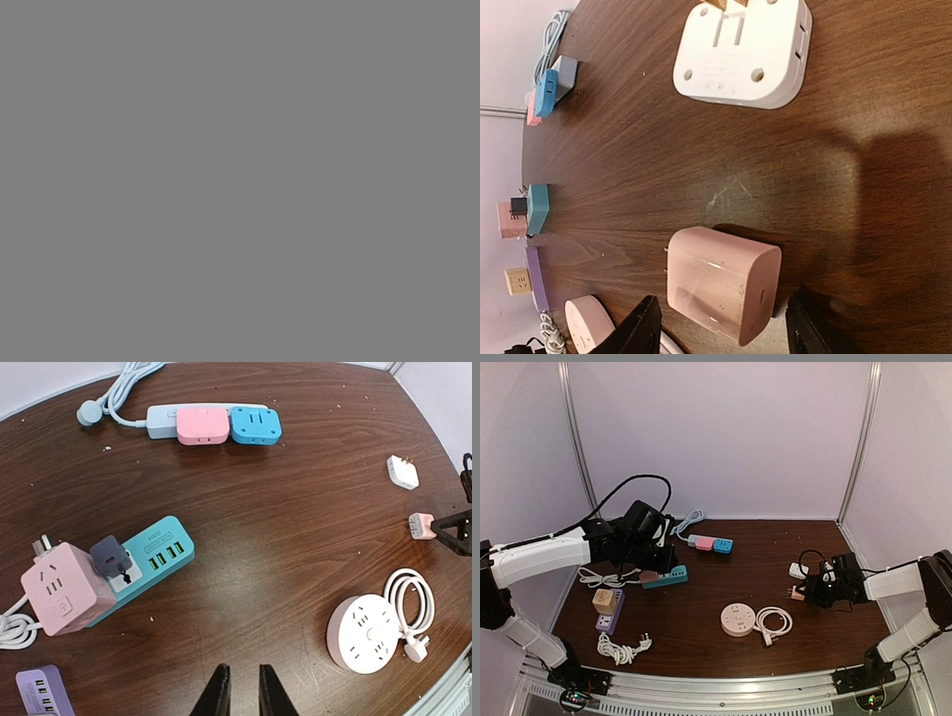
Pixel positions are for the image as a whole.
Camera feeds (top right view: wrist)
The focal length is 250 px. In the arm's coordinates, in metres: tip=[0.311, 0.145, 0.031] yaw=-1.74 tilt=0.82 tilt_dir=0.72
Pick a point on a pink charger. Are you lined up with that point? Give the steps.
Pink charger: at (723, 283)
Where the gripper would land if it went straight down: (723, 309)
Gap right in the image ≈ 0.005 m
Gap up in the image ≈ 0.015 m
Image right, in the arm's axes = (cos(yaw), sin(yaw)) = (cos(-1.74), sin(-1.74)) = (-0.168, -0.986)
Image up, in the arm's axes = (-sin(yaw), cos(yaw)) = (0.986, -0.168)
Move = gap right · image right + gap up · image up = 0.005 · (-0.168, -0.986) + 0.015 · (0.986, -0.168) = (0.014, -0.007) m
Target = tip + move = (0.311, 0.145) + (0.014, -0.007) = (0.325, 0.138) m
Length of the move = √(0.014² + (-0.007)²) = 0.016 m
Lined up (within 0.02 m)? 0.016 < 0.02, so yes
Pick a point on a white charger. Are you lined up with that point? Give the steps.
White charger: at (742, 52)
Where the gripper would land if it went straight down: (723, 309)
Gap right in the image ≈ 0.010 m
Gap up in the image ≈ 0.105 m
Image right, in the arm's axes = (cos(yaw), sin(yaw)) = (cos(-1.74), sin(-1.74)) = (-0.168, -0.986)
Image up, in the arm's axes = (-sin(yaw), cos(yaw)) = (0.986, -0.168)
Move = gap right · image right + gap up · image up = 0.010 · (-0.168, -0.986) + 0.105 · (0.986, -0.168) = (0.102, -0.028) m
Target = tip + move = (0.311, 0.145) + (0.102, -0.028) = (0.413, 0.117) m
Length of the move = √(0.102² + (-0.028)²) = 0.106 m
Lined up (within 0.02 m)? 0.106 ≥ 0.02, so no
